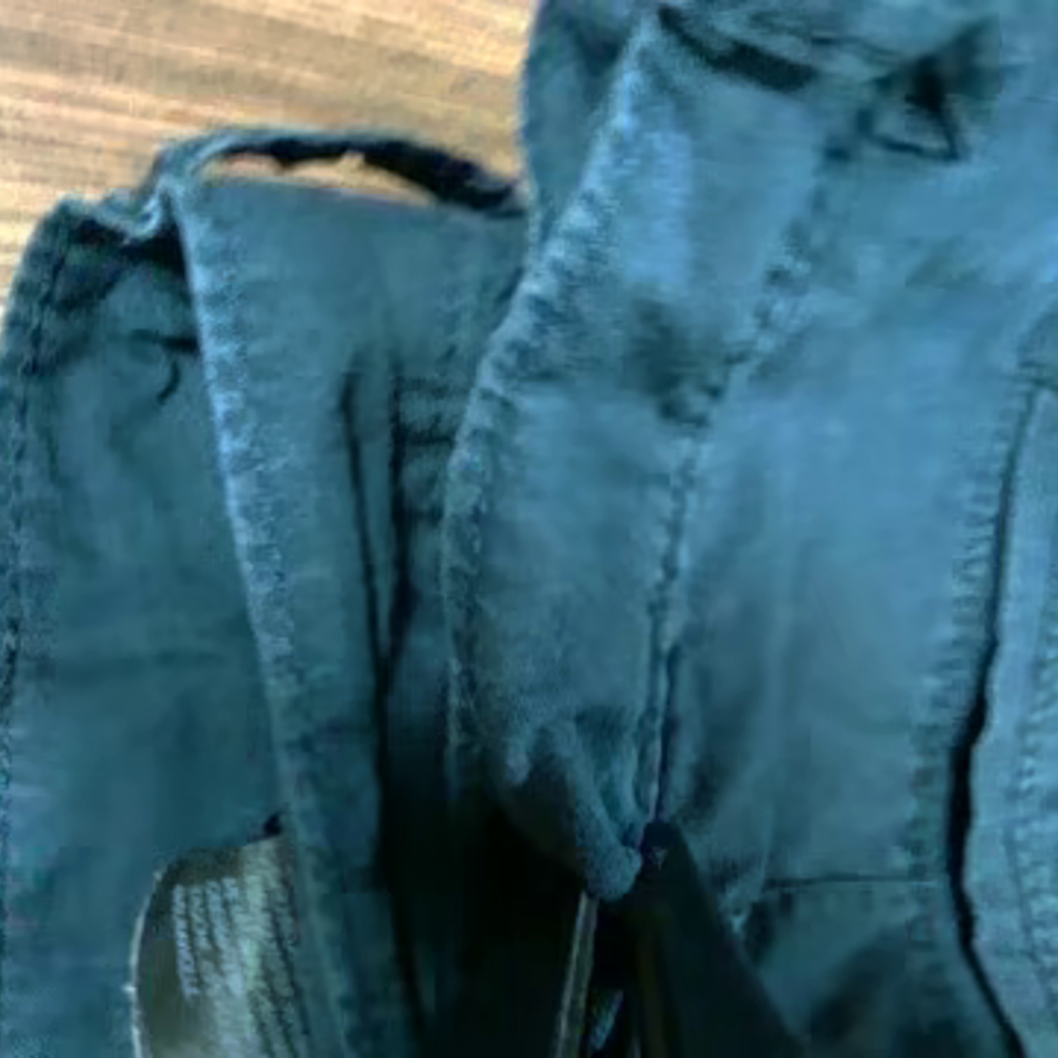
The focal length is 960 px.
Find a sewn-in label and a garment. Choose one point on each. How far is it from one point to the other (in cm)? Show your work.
Sewn-in label: pixel (210, 938), depth ≈ 10.0 cm
Garment: pixel (862, 442), depth ≈ 15.4 cm
Offset in the image plane ≈ 10.0 cm
Depth offset = 15.4 - 10.0 = 5.4 cm
Distance = √(offset in the image plane² + depth offset²) = √(10.0² + 5.4²) = 11.4 cm
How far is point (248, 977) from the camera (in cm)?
10.0
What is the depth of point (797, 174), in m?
0.148
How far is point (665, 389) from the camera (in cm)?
13.5
